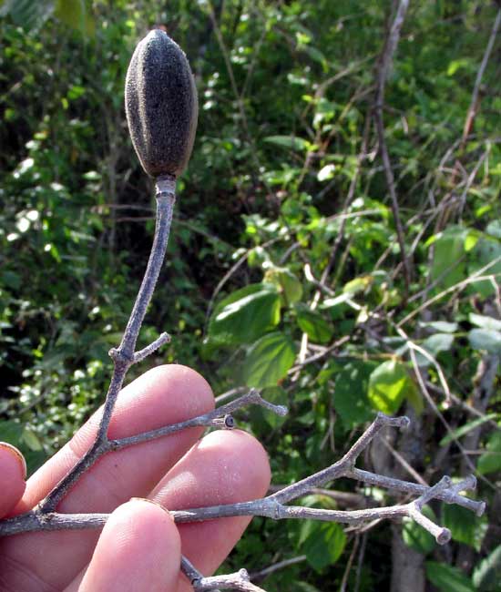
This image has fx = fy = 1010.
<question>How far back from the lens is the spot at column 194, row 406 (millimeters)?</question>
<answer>439</answer>
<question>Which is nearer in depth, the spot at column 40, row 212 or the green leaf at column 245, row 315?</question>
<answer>green leaf at column 245, row 315</answer>
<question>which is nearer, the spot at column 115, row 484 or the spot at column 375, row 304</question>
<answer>spot at column 115, row 484</answer>
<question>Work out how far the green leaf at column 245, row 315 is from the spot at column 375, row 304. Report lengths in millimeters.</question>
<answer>143</answer>
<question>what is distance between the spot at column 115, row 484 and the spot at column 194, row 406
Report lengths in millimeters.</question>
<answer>50</answer>
